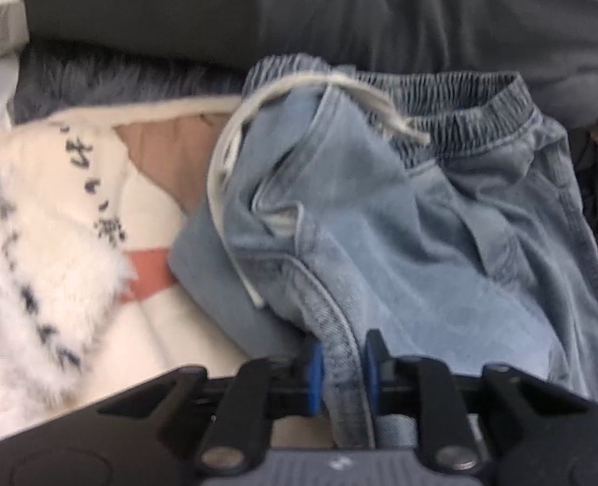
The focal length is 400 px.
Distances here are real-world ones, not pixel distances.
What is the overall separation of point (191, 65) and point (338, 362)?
265 mm

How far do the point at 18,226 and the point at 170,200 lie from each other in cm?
9.9

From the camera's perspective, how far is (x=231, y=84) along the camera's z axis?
309 mm

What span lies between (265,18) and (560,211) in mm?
356

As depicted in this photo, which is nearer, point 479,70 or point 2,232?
point 2,232

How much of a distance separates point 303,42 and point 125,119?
0.14 m

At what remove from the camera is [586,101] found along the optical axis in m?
0.35

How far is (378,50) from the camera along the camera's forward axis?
0.30 metres

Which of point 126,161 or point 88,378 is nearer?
point 88,378

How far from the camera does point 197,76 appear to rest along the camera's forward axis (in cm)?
29.5

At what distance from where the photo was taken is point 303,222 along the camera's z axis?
157 millimetres

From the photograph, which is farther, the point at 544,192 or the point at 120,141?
the point at 544,192

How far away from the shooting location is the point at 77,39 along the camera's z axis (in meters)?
0.22

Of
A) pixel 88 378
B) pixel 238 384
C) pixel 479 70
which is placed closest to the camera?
pixel 238 384

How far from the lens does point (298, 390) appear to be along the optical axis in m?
0.09

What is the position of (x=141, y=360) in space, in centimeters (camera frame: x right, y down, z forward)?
(-8.1, 5.9, 18.5)

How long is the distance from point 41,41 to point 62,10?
5.4 cm

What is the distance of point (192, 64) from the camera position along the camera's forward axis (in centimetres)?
29.3

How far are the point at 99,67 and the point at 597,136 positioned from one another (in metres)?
0.58

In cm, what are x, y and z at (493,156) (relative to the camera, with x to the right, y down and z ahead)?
(17.3, -7.8, 31.9)

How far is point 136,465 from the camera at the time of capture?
5.5 centimetres

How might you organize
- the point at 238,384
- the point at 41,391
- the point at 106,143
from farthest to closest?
1. the point at 106,143
2. the point at 41,391
3. the point at 238,384

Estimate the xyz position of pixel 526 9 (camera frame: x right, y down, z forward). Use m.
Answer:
(0.204, -0.219, 0.276)
